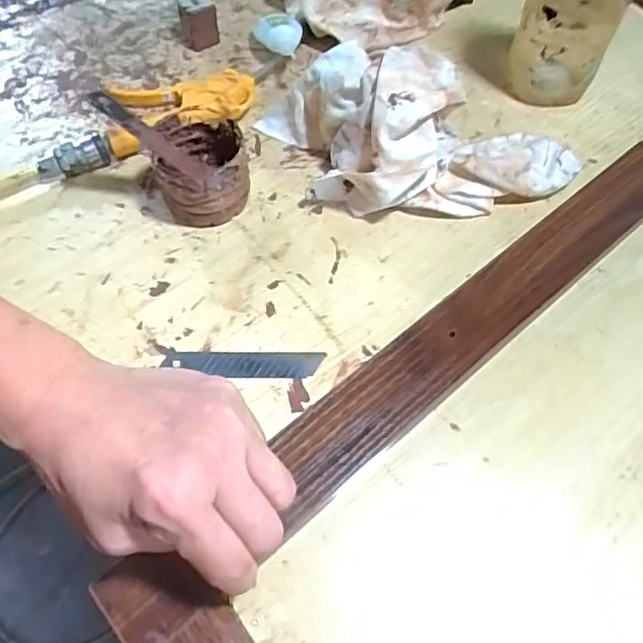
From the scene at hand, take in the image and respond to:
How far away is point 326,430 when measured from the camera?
33.1 cm

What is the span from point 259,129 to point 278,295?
0.157 metres

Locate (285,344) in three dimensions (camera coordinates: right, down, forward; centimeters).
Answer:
(-2.2, 1.4, 37.7)

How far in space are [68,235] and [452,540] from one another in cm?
32.0

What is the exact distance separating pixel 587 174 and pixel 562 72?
0.277 ft

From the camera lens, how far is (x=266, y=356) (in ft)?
1.229

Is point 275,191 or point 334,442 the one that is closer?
point 334,442

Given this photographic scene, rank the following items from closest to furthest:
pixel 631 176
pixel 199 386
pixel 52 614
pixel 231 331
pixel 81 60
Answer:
pixel 199 386
pixel 231 331
pixel 631 176
pixel 81 60
pixel 52 614

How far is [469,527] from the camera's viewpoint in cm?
32.0

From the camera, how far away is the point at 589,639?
290 millimetres

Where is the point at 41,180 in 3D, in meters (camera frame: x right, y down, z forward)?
(-0.204, -0.103, 0.439)

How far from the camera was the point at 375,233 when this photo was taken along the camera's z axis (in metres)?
0.425

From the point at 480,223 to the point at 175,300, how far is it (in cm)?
21.8

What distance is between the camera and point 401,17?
0.535m

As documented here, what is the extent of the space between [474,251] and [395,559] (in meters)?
0.207

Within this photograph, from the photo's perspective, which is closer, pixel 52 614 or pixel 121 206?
pixel 121 206

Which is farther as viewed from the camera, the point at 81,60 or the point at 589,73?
the point at 81,60

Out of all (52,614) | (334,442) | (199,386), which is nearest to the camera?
(199,386)

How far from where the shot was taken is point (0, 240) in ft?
1.380

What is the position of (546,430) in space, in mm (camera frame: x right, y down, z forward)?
(129, 63, 347)

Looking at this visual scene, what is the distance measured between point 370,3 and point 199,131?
20.9 centimetres

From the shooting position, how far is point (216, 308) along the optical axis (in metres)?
0.393

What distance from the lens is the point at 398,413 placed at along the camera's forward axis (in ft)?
1.103
